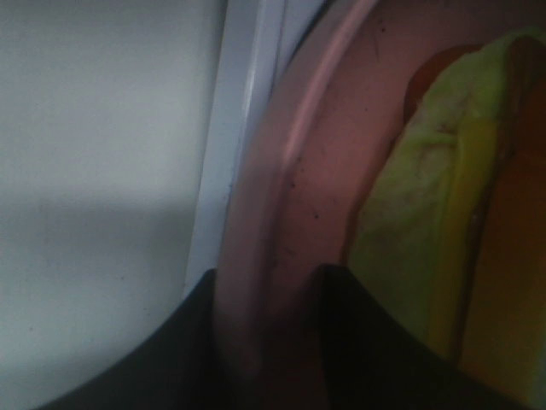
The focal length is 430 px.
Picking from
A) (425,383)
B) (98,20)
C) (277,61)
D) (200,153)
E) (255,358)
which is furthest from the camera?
(200,153)

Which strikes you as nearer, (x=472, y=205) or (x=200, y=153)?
(x=472, y=205)

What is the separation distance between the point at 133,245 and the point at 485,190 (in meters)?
0.124

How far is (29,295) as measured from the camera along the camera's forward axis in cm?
14.8

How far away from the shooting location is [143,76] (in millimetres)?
156

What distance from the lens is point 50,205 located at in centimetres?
14.7

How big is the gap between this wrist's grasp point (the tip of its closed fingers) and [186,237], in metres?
0.063

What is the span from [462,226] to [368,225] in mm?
28

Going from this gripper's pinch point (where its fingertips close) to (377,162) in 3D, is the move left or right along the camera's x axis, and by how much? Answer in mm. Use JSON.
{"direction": "right", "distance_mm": 34}

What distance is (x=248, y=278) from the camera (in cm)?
9.7

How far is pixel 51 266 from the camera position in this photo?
0.493ft

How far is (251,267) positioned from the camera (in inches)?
3.82

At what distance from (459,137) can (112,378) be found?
0.381 feet

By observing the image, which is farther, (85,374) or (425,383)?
(85,374)

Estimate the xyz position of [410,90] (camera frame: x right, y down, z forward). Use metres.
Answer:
(0.045, -0.032, 0.140)

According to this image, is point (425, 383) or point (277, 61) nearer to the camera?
point (425, 383)

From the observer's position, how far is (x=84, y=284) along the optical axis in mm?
156

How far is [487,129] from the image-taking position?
0.134m

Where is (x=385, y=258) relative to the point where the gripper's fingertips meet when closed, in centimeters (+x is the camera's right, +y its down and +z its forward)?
(3.6, -0.9, 1.7)

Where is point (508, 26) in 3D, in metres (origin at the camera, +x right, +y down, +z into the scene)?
(0.078, -0.054, 0.144)

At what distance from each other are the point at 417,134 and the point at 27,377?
15.7cm

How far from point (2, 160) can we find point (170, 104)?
0.058 meters

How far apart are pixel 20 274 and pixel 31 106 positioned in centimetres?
5.7

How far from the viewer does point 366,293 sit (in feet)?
0.327

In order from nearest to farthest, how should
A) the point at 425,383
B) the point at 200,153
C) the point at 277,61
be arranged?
the point at 425,383, the point at 277,61, the point at 200,153

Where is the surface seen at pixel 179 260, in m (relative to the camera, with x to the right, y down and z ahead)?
(-0.037, 0.029, 0.171)

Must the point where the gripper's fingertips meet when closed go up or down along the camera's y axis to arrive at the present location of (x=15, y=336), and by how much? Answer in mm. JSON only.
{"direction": "down", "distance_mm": 19}
